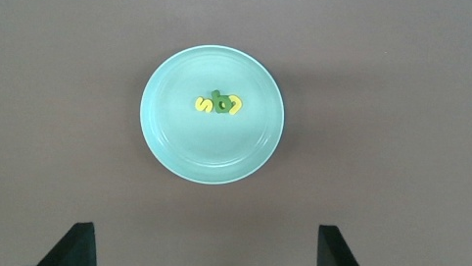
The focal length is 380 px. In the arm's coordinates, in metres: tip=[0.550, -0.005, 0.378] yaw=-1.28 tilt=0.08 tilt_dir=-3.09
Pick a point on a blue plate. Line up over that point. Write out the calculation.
Blue plate: pixel (212, 104)
Where the gripper would land: (230, 88)
Gap right in the picture ≈ -0.025 m
Gap up in the picture ≈ -0.022 m
Picture right, in the arm's axes = (cos(yaw), sin(yaw)) = (cos(-1.28), sin(-1.28)) = (0.287, -0.958)
Picture up, in the arm's axes = (-sin(yaw), cos(yaw)) = (0.958, 0.287)
Move = gap right × picture right + gap up × picture up = -0.025 × (0.287, -0.958) + (-0.022) × (0.958, 0.287) = (-0.028, 0.018) m
Goal = tip + move = (0.550, -0.005) + (-0.028, 0.018) = (0.522, 0.013) m
Length of the move = √((-0.028)² + 0.018²) = 0.033 m
Lined up to begin with (within 0.02 m)? 0.033 ≥ 0.02, so no
